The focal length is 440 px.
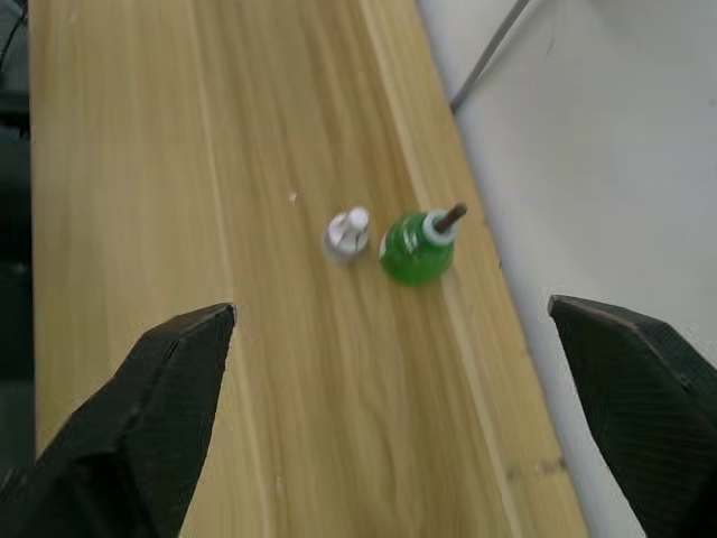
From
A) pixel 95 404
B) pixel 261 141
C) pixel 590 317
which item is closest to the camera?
pixel 95 404

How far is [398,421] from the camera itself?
259mm

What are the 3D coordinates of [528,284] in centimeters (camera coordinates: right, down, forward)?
(13.2, 1.4, 34.0)

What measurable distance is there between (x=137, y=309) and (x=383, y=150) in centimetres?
19.7

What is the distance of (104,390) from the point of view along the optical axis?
6.6 cm

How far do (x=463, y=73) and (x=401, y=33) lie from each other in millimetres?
66

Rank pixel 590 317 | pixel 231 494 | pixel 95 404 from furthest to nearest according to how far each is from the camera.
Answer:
pixel 231 494 → pixel 590 317 → pixel 95 404

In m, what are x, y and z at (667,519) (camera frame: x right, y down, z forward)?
(0.047, 0.039, 0.066)

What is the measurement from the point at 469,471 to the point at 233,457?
0.14m

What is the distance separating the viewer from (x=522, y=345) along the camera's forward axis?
0.31 meters

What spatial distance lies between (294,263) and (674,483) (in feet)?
0.75

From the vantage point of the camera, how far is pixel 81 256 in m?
0.24

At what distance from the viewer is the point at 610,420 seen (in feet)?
0.26

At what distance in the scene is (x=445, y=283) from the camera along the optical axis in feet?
0.99

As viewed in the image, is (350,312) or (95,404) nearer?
(95,404)

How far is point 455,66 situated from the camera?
387mm

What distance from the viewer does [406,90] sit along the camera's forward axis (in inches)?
13.73

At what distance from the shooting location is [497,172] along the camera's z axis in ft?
1.25

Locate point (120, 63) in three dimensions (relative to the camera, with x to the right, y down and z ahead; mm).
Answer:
(-158, -135, 286)

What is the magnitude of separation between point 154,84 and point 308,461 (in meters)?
0.26

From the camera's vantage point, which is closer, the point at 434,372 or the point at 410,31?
the point at 434,372

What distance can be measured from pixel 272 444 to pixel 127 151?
0.19 m

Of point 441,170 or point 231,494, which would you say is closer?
point 231,494
